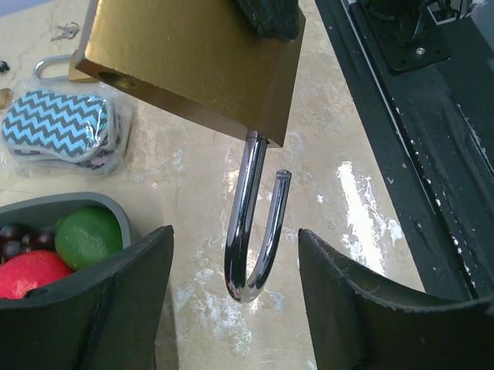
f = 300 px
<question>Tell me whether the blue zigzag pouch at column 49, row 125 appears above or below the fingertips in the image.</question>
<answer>In the image, the blue zigzag pouch at column 49, row 125 is above the fingertips.</answer>
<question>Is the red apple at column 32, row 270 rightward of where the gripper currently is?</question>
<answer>no</answer>
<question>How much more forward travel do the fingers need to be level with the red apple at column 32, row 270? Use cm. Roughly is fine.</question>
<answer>The red apple at column 32, row 270 lies ahead of the gripper tips, along the gripper axis, by 5 centimeters.</answer>
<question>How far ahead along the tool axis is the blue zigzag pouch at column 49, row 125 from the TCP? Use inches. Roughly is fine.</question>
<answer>Only counting the approach direction, the blue zigzag pouch at column 49, row 125 is forward of the fingertip plane by 8 inches.</answer>
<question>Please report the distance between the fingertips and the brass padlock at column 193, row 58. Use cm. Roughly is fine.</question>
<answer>Right now, the brass padlock at column 193, row 58 is 9 centimeters from the gripper tips.</answer>
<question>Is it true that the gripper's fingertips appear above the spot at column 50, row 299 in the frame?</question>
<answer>Yes.</answer>
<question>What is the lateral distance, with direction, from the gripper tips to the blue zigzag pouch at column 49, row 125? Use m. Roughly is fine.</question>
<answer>Seen from the wrist camera, the blue zigzag pouch at column 49, row 125 is offset from the fingertips by 0.23 meters left.</answer>
